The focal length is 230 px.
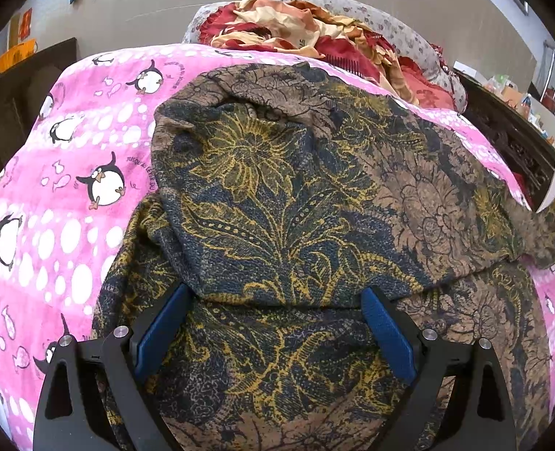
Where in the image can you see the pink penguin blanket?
(60, 216)

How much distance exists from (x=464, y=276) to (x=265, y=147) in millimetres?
186

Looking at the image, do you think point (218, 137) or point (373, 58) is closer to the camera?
point (218, 137)

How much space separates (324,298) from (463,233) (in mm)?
155

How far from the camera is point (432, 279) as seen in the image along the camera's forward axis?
117 mm

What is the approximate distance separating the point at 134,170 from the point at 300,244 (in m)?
0.13

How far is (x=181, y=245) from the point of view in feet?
0.35

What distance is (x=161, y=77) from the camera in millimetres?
176

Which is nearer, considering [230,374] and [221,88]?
[230,374]

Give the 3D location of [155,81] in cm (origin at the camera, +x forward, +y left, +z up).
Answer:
(17.4, 12.7, 15.1)

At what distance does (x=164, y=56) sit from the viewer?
0.595ft

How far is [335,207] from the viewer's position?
0.14 meters

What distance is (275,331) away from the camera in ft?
0.30

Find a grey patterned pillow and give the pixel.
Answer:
(406, 29)

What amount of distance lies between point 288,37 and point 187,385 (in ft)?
2.25

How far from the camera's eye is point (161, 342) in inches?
2.79

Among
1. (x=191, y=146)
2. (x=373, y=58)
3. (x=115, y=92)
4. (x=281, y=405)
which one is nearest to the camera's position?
(x=281, y=405)

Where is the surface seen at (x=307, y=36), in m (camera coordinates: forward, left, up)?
(0.473, -0.087, 0.543)

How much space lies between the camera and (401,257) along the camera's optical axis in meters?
0.12
